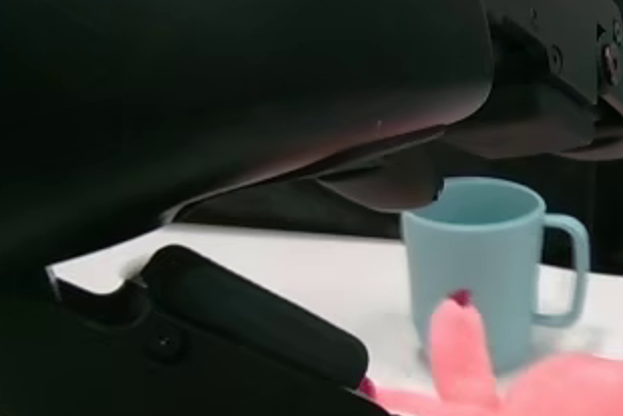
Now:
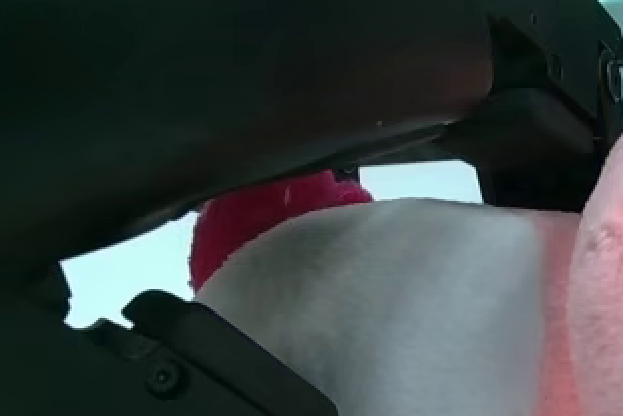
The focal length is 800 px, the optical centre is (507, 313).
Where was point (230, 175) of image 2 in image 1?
on the gripper
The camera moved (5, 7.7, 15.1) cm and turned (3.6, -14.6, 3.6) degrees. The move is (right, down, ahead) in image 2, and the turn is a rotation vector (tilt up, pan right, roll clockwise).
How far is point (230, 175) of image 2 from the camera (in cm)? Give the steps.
In image 1: it moves with the camera, so can't triangulate
Depth ≈ 7.2 cm
